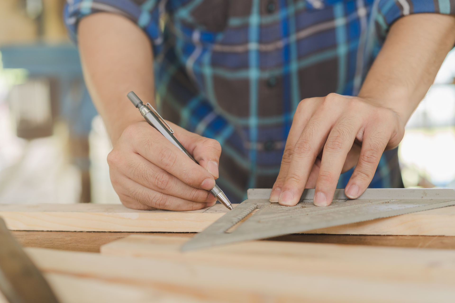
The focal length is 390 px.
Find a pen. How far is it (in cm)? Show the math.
Pixel: (171, 138)
Opposite edges: (130, 92), (231, 208)
Size in pixels = sqrt((231 - 130)^2 + (208 - 92)^2) = 154 px
True size: about 13.1 cm
Distance = focal length * true size / size in pixels = 390 * 13.1 / 154 = 33.2 cm
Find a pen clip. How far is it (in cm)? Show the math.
Pixel: (159, 116)
Opposite edges: (147, 102), (173, 132)
Size in pixels = sqrt((173 - 147)^2 + (132 - 102)^2) = 40 px
True size: about 3.5 cm
Distance = focal length * true size / size in pixels = 390 * 3.5 / 40 = 34.1 cm
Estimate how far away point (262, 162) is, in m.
0.485
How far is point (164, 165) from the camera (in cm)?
31.2
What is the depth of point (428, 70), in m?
0.389
